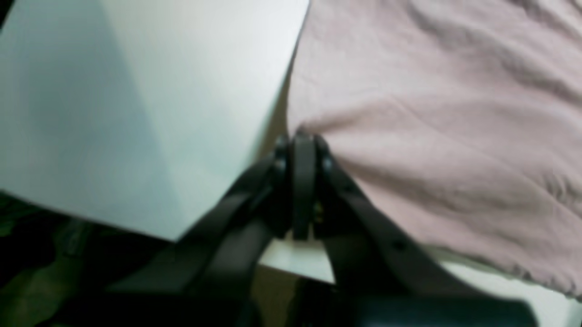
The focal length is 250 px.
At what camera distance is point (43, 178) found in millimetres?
148

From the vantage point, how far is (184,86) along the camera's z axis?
0.165m

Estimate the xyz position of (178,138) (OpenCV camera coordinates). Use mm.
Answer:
(-79, -19, 165)

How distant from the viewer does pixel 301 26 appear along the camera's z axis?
7.15 inches

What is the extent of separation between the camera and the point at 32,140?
0.147 meters

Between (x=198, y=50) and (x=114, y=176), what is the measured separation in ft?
0.323

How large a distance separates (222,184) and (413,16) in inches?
7.83

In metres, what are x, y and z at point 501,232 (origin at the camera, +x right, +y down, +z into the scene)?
(0.166, 0.054, 0.197)

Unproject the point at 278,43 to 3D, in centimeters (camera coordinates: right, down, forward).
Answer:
(-1.3, -8.8, 17.7)

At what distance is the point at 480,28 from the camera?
0.671 feet

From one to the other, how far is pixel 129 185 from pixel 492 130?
0.278 m

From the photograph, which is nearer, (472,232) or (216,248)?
(216,248)

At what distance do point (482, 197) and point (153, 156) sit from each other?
0.244 m

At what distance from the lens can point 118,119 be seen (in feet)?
0.514

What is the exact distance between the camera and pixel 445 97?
20.0 cm

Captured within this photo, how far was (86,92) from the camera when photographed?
0.154m

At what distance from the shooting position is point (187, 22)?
0.542 feet

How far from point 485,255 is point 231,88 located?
234mm

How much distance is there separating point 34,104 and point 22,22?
5.2 centimetres

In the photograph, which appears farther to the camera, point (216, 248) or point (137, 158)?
point (137, 158)
